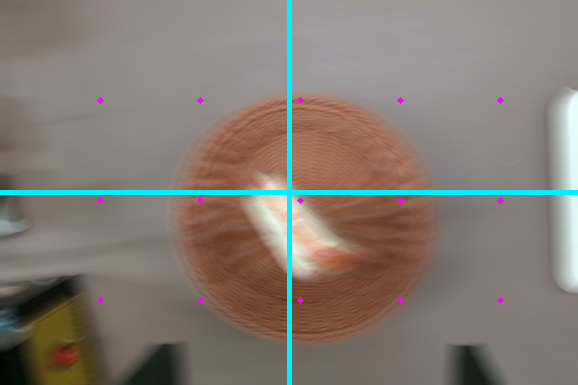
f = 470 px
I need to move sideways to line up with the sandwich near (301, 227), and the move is 0.04 meters left.
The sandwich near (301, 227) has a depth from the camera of 0.48 meters.
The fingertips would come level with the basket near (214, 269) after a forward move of 0.39 meters.
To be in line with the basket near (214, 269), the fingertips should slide 0.16 meters left.
